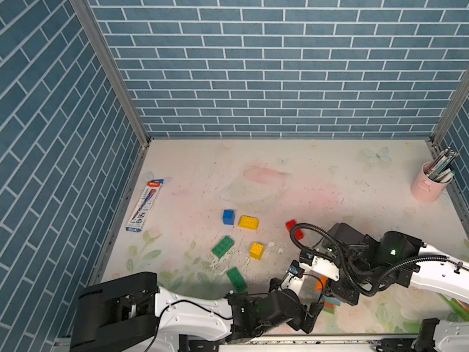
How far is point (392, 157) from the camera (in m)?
1.191
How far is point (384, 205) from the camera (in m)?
1.044
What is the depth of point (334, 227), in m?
0.609
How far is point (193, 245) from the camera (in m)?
0.947
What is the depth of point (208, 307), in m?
0.548
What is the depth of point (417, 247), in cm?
51.4
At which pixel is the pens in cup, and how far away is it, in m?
(440, 170), 0.987 m
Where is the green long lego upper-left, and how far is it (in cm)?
(222, 247), 92.8 cm
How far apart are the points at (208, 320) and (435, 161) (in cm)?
81.5
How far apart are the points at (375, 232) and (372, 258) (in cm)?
43.7
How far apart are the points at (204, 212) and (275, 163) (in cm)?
31.8
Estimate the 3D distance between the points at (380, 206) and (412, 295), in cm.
29.0
